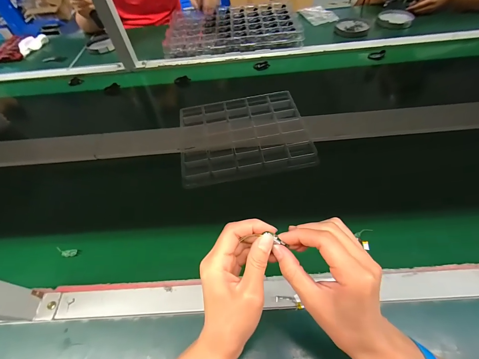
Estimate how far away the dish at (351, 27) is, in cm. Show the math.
Edges: (334, 28), (369, 28)
Physical size ≈ 12.8 cm
Apparent size = 369 − 334 = 35 px
Focal length ≈ 240 px
Distance = focal length × physical size ÷ apparent size = 240 × 12.8 ÷ 35 = 87.8 cm
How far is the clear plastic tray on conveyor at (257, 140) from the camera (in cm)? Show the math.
Edges: (181, 171), (315, 146)
Physical size ≈ 33.0 cm
Apparent size = √((315 − 181)² + (171 − 146)²) = 136 px
Distance = focal length × physical size ÷ apparent size = 240 × 33.0 ÷ 136 = 58.2 cm
